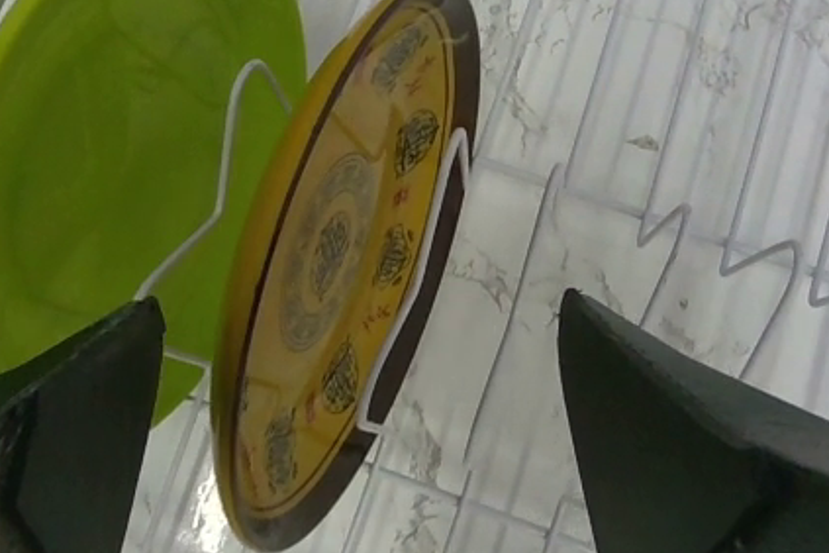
Operator: Left or right of the claw is the lime green plate at [77, 171]? Reply in plain English.
Robot: left
Operator: Fingertips to the yellow patterned plate at [340, 214], what's the distance? Reply in plain English.
Robot: Close to 58 mm.
Operator: Would the gripper still be short of the lime green plate at [77, 171] after advancing 100 mm in the direction it points? Answer yes or no.
Robot: no
